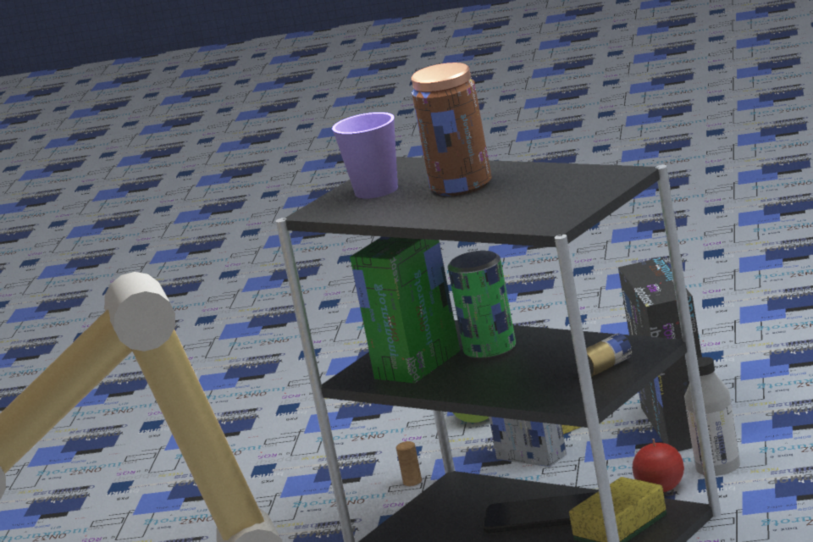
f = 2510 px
**Question:** What's the camera's distance to the box at x=405, y=307? Answer in a sentence.
**Answer:** As far as I can tell, the box at x=405, y=307 is 3.0 m from the camera.

**Question:** Tell me the actual length of the box at x=405, y=307. Answer in a sentence.
**Answer:** Taking its longest dimension, the box at x=405, y=307 measures about 0.2 m.

**Question:** Give your best guess for how wide the box at x=405, y=307 is. Answer in a sentence.
**Answer:** For the box at x=405, y=307, the width is 0.1 m.

**Question:** For a 0.03 m opening, is the can at x=482, y=304 narrow enough? Return a boolean.
**Answer:** False

